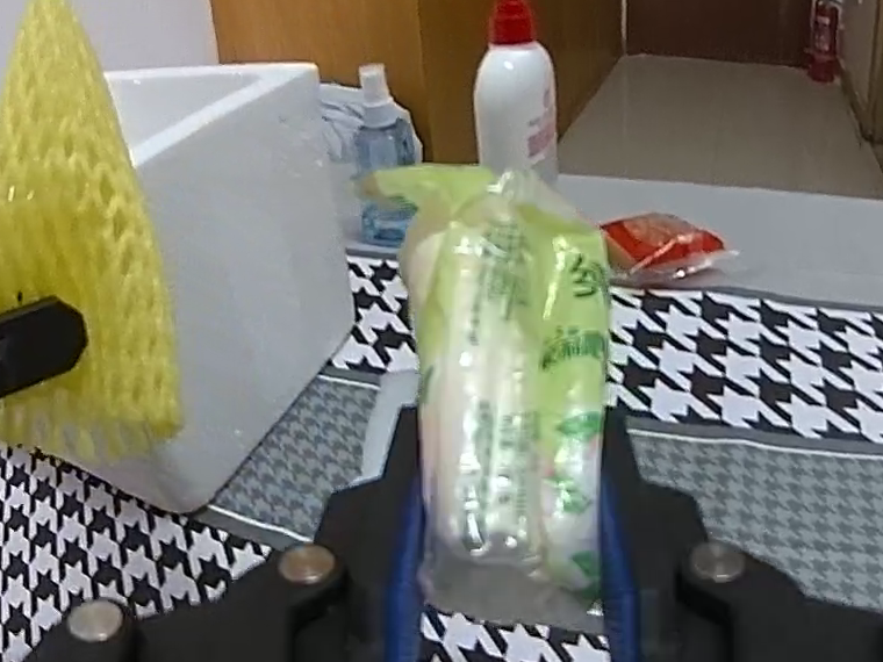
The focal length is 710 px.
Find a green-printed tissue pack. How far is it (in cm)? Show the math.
Position in the image: (504, 274)
Opposite edges: (419, 396), (607, 366)
Apparent size = √((607 - 419)² + (396 - 366)²) = 190 px
True size ≈ 3.0 cm
Distance = focal length × true size / apparent size = 710 × 3.0 / 190 = 11.2 cm
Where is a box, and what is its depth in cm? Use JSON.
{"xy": [227, 143], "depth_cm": 29.0}
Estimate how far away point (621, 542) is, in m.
0.085
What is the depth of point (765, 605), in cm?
7.0
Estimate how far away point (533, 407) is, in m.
0.104
